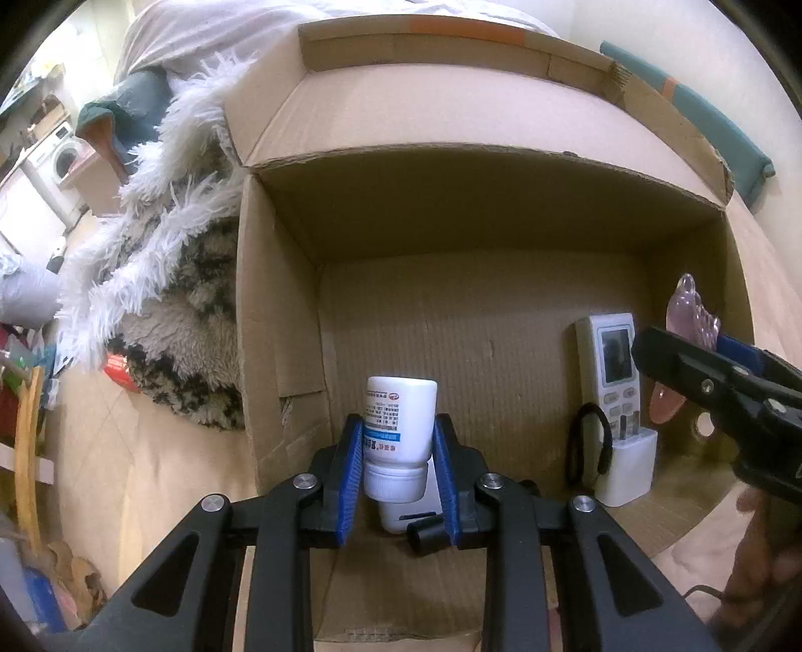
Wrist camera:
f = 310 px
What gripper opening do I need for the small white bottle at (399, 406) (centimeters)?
2.5 cm
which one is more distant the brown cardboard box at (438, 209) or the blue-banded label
the brown cardboard box
